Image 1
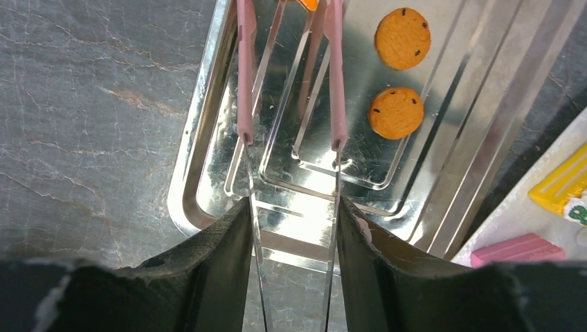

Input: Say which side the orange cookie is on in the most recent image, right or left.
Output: right
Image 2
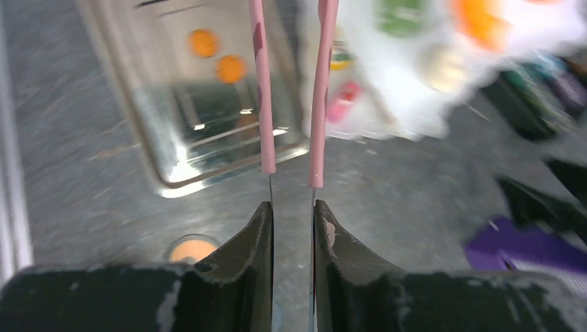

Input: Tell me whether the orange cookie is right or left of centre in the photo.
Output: left
